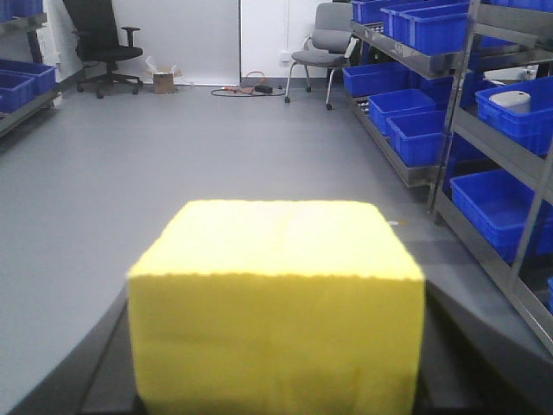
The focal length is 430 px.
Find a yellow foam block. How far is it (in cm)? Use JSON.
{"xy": [276, 303], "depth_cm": 7.2}
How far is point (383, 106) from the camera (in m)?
2.907
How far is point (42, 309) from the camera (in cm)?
153.1
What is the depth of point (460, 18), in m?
1.951
